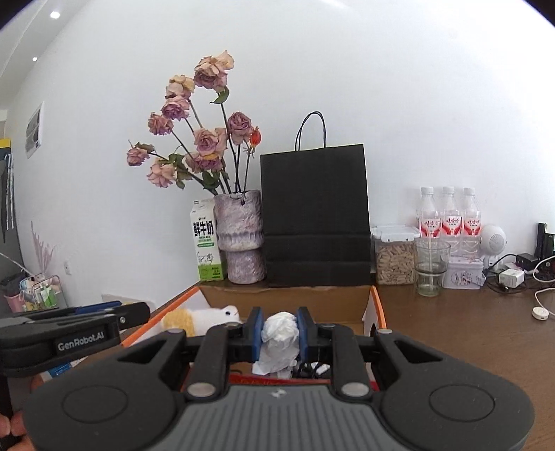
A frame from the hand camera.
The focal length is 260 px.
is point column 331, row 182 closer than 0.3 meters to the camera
No
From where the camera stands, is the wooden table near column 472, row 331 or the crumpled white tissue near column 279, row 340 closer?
crumpled white tissue
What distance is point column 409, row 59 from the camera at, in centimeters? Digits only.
54.6
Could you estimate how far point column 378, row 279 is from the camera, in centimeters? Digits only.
57.5
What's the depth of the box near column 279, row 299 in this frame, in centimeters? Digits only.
44.7
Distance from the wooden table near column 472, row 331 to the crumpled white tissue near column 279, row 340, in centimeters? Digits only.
40.9
